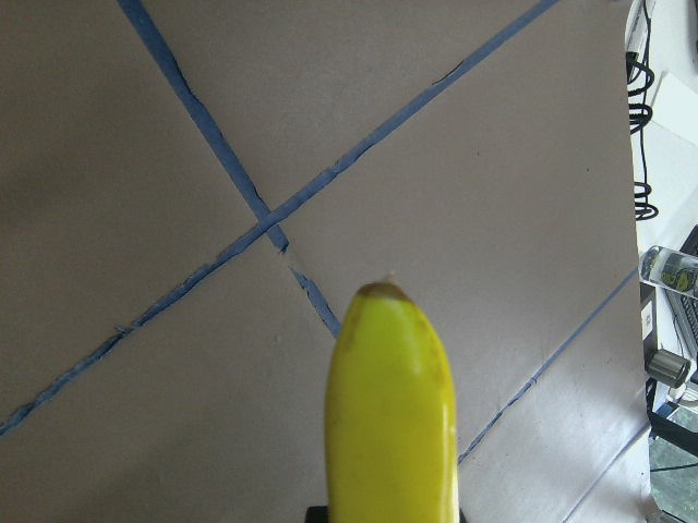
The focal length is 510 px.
> Say whether point (308,394) sits closer to the lens than point (398,502) does. Yes or no?
no
> Say the depth of point (556,497). (in mm) Just the number.
786
> Point (107,413) and point (335,33): distance, in mm? Just the number.
276
> Which one is deeper in the image, point (363,462) or point (623,226)?
point (623,226)
> depth from camera for point (335,33)
(in mm) Just the number.
316
